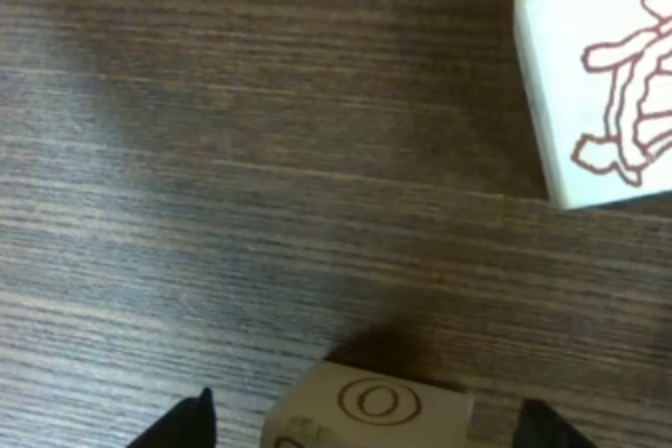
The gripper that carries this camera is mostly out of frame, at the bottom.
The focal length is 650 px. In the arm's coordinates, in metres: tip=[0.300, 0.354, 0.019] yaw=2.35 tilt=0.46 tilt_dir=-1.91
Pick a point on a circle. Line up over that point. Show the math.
Circle: pixel (381, 403)
Where the gripper would land: (362, 429)
Gap right in the picture ≈ -0.001 m
Gap up in the picture ≈ -0.001 m
Picture right, in the arm's axes = (cos(yaw), sin(yaw)) = (cos(2.35), sin(2.35)) = (-0.703, 0.711)
Picture up, in the arm's axes = (-sin(yaw), cos(yaw)) = (-0.711, -0.703)
Move = gap right × picture right + gap up × picture up = -0.001 × (-0.703, 0.711) + (-0.001) × (-0.711, -0.703) = (0.001, 0.000) m
New position = tip + move = (0.300, 0.354) + (0.001, 0.000) = (0.301, 0.354) m
Length of the move = √(0.001² + 0.000²) = 0.001 m
Lined up before moving (within 0.02 m)? 0.001 < 0.02, so yes
